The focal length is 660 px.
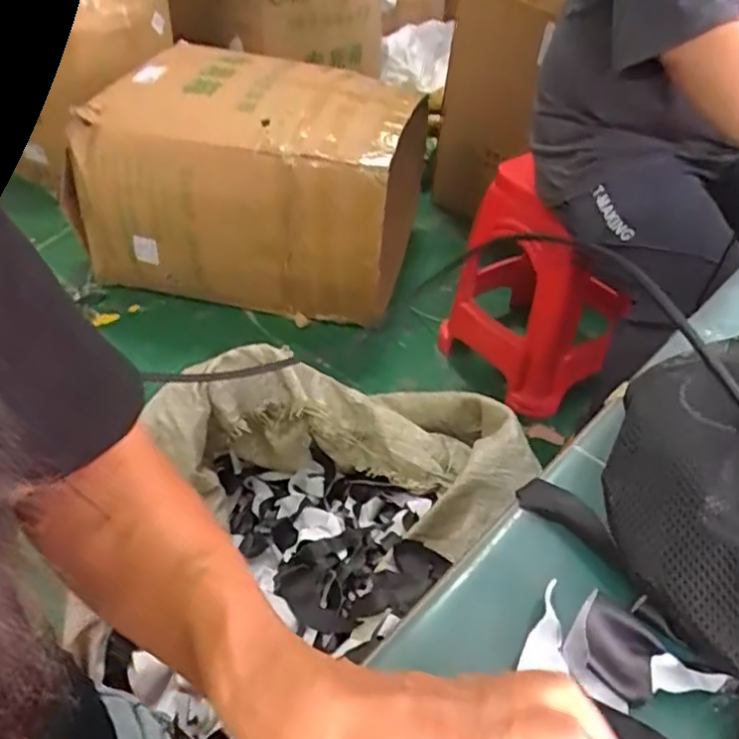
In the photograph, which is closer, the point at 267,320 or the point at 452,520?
the point at 452,520

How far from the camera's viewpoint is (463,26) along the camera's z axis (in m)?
2.071

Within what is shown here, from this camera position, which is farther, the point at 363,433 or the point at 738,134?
the point at 738,134

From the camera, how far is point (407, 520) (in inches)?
32.22

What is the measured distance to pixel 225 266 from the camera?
1.766m

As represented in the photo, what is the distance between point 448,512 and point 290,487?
314mm

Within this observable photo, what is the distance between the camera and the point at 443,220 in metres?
2.512

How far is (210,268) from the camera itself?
1.772 metres

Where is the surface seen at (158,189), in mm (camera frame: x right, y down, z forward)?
(-535, -457, 1669)

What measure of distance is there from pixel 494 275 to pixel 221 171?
900mm

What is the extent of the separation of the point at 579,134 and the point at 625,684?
119.3 cm

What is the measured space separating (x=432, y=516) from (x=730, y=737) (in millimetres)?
444

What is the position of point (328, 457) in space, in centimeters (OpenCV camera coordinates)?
(-6.0, 12.8, 95.7)

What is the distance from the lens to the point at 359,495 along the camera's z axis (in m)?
0.941

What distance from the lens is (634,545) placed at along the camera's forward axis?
0.374 meters

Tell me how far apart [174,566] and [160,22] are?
2.500 meters

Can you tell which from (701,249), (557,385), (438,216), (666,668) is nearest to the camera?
(666,668)

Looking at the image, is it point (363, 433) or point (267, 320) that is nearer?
point (363, 433)

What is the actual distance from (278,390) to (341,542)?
230mm

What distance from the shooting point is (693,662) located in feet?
1.126

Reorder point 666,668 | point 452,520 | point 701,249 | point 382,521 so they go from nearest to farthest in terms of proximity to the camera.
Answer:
point 666,668 < point 452,520 < point 382,521 < point 701,249

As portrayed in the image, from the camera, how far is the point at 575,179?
115.8 cm

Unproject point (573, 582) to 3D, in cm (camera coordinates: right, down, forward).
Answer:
(11.8, 12.4, 38.2)
